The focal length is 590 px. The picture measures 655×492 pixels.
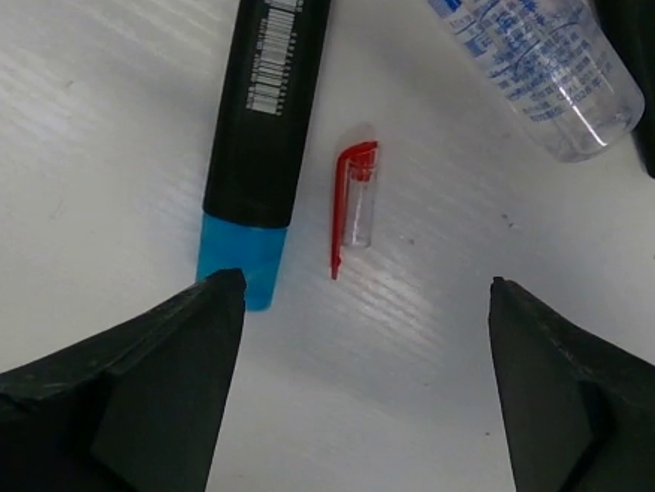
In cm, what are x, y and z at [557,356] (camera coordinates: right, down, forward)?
(3.5, 1.7, 8.8)

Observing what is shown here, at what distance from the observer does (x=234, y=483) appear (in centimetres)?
25.3

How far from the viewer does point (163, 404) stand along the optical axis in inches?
4.06

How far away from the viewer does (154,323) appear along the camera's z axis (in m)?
0.11

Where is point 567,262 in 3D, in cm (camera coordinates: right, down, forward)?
(8.8, 0.6, 20.7)

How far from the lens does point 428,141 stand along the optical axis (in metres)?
0.19

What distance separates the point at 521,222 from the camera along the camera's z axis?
200mm

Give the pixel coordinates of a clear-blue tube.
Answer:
(513, 0)

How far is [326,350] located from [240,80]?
0.11m

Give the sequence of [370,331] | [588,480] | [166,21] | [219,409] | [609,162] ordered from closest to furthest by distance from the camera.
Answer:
[588,480] → [219,409] → [166,21] → [609,162] → [370,331]

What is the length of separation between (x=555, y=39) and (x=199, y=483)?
0.445ft

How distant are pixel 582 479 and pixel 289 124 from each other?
0.405ft

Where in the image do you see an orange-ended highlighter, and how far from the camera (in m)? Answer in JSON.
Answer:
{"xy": [643, 0], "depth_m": 0.153}

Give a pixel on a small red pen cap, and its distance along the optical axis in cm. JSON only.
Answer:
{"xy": [352, 199], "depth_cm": 19.4}

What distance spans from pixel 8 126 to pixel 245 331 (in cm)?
10.0

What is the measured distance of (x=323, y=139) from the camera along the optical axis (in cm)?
18.5

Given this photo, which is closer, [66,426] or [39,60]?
[66,426]

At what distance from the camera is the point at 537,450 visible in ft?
0.32

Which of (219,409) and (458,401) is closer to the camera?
(219,409)

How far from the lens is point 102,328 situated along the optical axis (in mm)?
216
